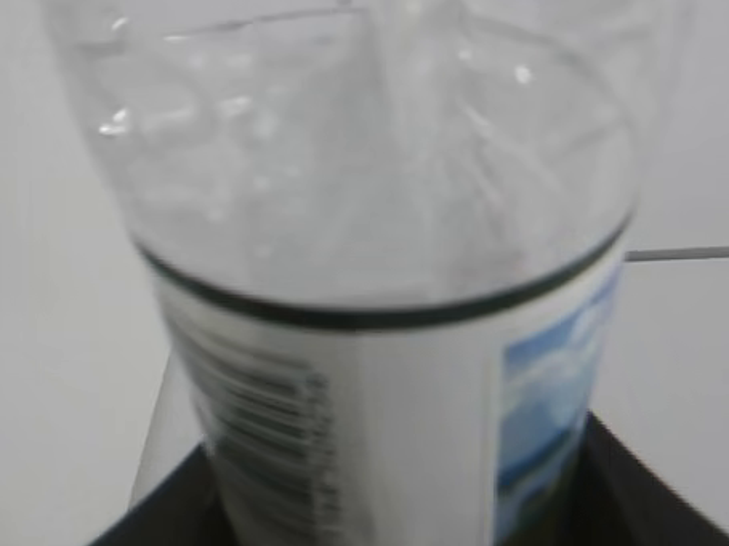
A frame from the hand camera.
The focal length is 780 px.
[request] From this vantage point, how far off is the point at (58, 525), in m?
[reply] 0.316 m.
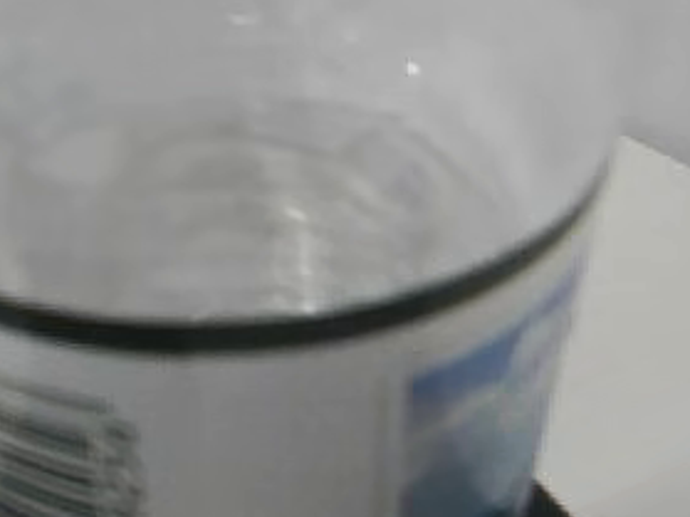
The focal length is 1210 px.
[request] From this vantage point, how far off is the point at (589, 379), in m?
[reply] 0.278 m.
